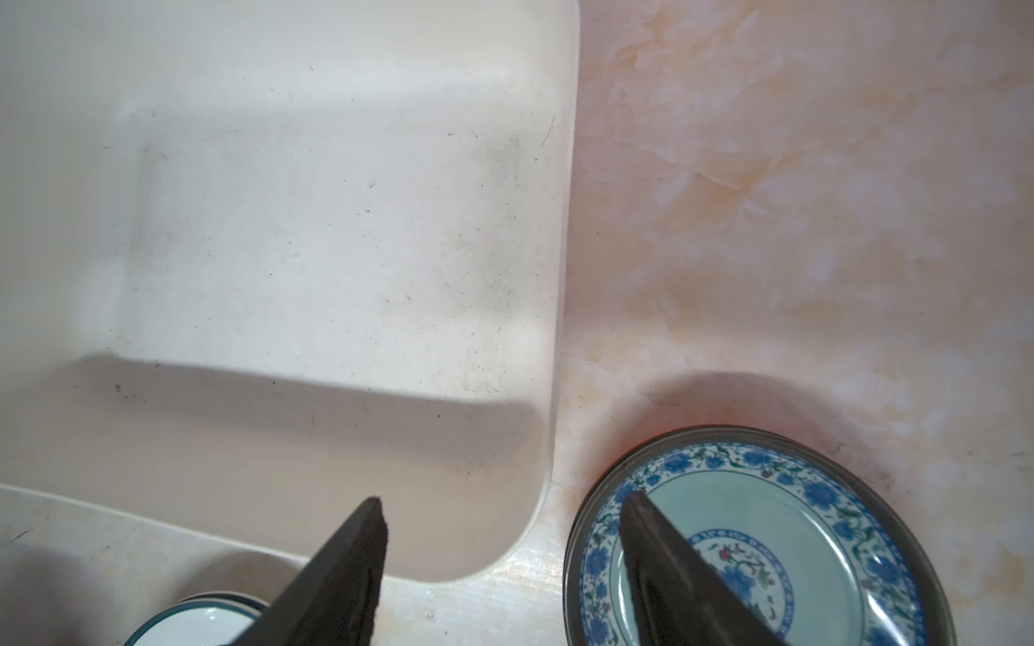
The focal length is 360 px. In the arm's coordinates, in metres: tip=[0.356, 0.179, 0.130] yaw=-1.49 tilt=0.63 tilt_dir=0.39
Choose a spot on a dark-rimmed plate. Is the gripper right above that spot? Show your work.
Dark-rimmed plate: pixel (722, 435)
Spot straight below the gripper: (542, 431)
Error right in the picture ≈ 0.085 m
Error up in the picture ≈ 0.005 m
Picture right, in the arm's axes = (cos(yaw), sin(yaw)) = (cos(-1.49), sin(-1.49)) = (0.081, -0.997)
Picture up, in the arm's axes = (-sin(yaw), cos(yaw)) = (0.997, 0.081)
Move = error right × picture right + error up × picture up = 0.085 × (0.081, -0.997) + 0.005 × (0.997, 0.081) = (0.012, -0.084) m
New position = tip + move = (0.356, 0.179) + (0.012, -0.084) = (0.368, 0.095) m
Distance to move = √(0.012² + (-0.084)²) = 0.085 m
Lined up (within 0.02 m)? 0.085 ≥ 0.02, so no
